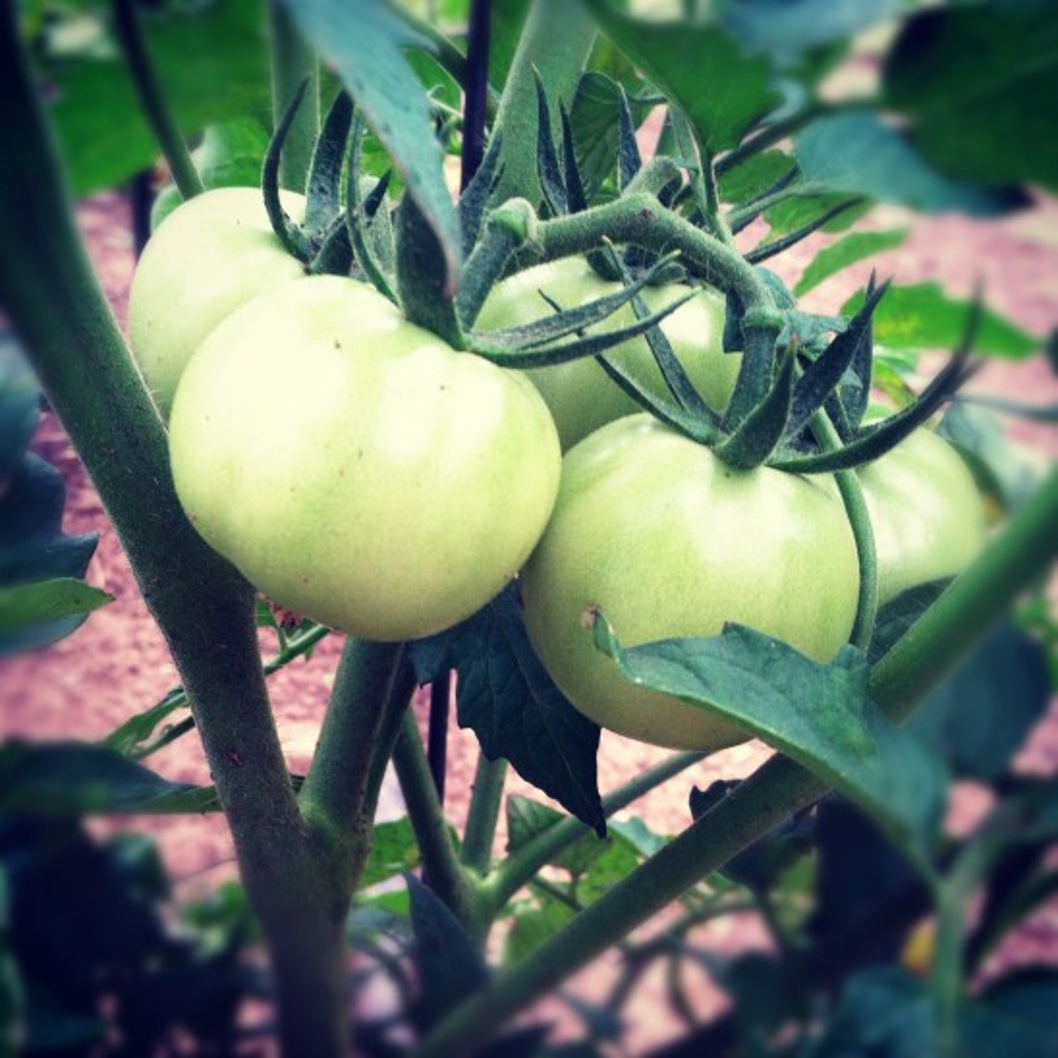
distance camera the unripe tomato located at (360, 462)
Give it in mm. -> Approximately 283 mm.
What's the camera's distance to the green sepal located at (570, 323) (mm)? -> Its depth is about 304 mm.
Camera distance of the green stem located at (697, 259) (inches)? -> The camera is 13.0 in from the green stem located at (697, 259).
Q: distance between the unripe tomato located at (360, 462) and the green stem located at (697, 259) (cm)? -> 8.7 cm or so.
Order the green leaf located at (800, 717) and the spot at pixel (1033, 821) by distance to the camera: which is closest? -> It looks like the spot at pixel (1033, 821) is nearer.
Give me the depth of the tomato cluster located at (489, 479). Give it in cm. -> Depth: 29.0 cm.
